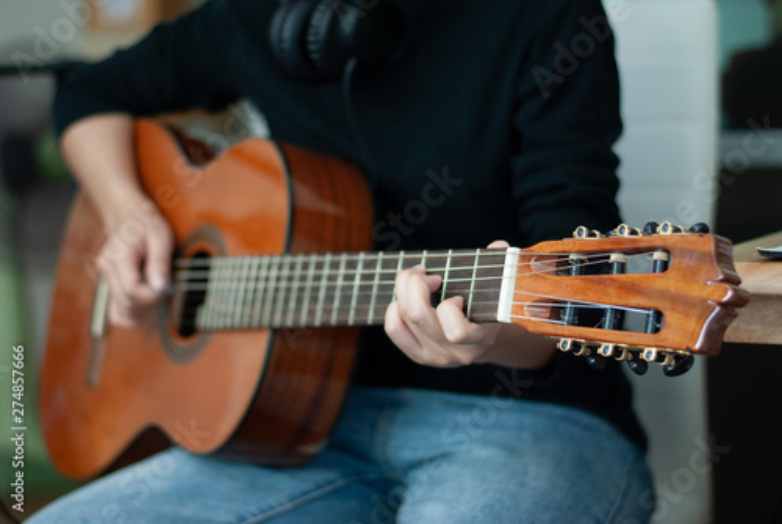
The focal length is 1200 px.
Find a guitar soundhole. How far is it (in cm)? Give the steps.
Pixel: (190, 294)
Opposite edges: (175, 362), (205, 224)
Span in pixels = √((205 - 175)² + (362 - 224)²) = 141 px
Real span ≈ 13.0 cm
Distance from the camera = focal length × real span / span in pixels = 1200 × 13.0 / 141 = 110.6 cm
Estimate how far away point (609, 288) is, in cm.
76.9
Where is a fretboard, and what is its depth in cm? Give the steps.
Pixel: (338, 287)
Opposite edges: (179, 287), (513, 277)
Span in pixels = √((513 - 179)² + (287 - 277)²) = 334 px
Real span ≈ 27.1 cm
Distance from the camera = focal length × real span / span in pixels = 1200 × 27.1 / 334 = 97.4 cm
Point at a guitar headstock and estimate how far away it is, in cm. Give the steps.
Pixel: (631, 294)
Opposite edges: (515, 291), (746, 297)
Span in pixels = √((746 - 515)² + (297 - 291)²) = 231 px
Real span ≈ 14.7 cm
Distance from the camera = focal length × real span / span in pixels = 1200 × 14.7 / 231 = 76.4 cm
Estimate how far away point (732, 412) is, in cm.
116.3
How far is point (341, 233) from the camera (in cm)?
101.9
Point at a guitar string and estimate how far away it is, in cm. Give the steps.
Pixel: (321, 276)
Opposite edges: (180, 280), (635, 308)
Span in pixels = √((635 - 180)² + (308 - 280)²) = 456 px
Real span ≈ 39.7 cm
Distance from the camera = focal length × real span / span in pixels = 1200 × 39.7 / 456 = 104.5 cm
